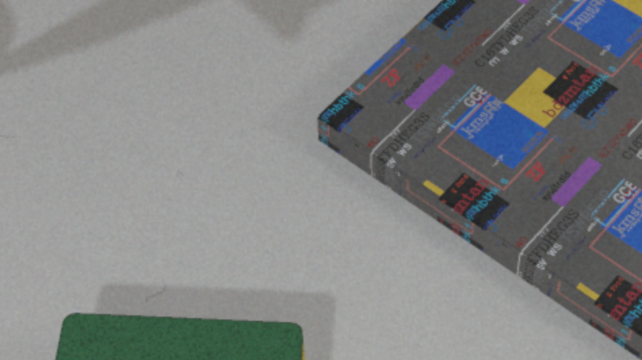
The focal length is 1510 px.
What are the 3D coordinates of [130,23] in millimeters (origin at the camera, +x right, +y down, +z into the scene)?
(-70, -57, 561)

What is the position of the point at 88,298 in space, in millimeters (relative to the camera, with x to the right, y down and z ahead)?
(-75, 39, 494)

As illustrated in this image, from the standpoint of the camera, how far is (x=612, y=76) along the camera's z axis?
52.2 cm

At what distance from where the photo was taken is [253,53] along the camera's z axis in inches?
21.69

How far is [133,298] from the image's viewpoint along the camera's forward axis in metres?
0.49

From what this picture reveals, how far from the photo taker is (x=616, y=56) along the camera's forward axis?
0.53 metres

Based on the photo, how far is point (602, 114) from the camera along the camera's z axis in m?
0.51

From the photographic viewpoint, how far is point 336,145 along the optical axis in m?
0.52

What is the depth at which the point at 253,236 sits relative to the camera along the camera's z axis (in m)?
0.51

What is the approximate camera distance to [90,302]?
1.617 ft

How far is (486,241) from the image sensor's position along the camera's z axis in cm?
49.2

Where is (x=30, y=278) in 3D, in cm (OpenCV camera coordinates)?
(-9.5, 3.2, 49.9)
